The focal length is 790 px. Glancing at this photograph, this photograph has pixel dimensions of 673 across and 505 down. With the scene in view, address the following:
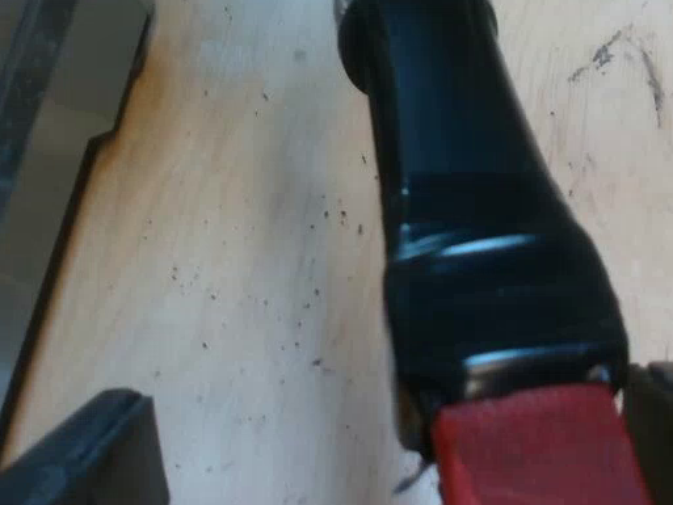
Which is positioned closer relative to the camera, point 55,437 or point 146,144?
point 55,437

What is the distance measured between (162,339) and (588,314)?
21.3 centimetres

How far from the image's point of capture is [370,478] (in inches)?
10.07

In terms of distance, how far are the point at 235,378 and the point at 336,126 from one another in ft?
0.347

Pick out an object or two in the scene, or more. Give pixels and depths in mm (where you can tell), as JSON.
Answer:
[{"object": "handle", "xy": [454, 158]}, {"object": "pale wood table", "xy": [257, 248], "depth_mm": 293}, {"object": "espresso machine", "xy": [8, 118], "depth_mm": 263}]

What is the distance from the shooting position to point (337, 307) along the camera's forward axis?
0.921 feet

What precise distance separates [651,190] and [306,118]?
13.3 cm

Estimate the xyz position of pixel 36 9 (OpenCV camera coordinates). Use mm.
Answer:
(-100, -81, 272)

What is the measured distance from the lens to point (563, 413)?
3.43 inches

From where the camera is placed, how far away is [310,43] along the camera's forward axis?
32.9cm

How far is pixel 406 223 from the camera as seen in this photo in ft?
0.331

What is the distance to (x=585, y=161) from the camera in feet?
0.966

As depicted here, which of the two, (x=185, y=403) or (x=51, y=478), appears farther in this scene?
(x=185, y=403)

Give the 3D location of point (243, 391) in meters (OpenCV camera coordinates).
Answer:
(-0.032, 0.047, 0.272)

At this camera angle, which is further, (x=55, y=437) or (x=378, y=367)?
(x=378, y=367)

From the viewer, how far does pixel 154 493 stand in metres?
0.117

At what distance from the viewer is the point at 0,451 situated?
0.888 feet

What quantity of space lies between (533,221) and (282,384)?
0.185 m
